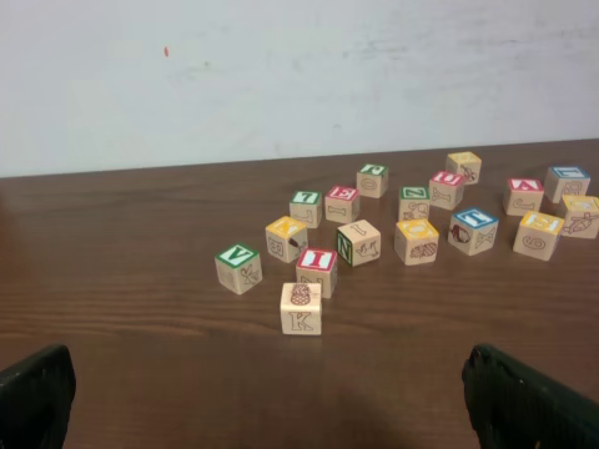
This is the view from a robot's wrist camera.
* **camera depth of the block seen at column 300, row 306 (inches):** 11.9
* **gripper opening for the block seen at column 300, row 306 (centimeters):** 3.0
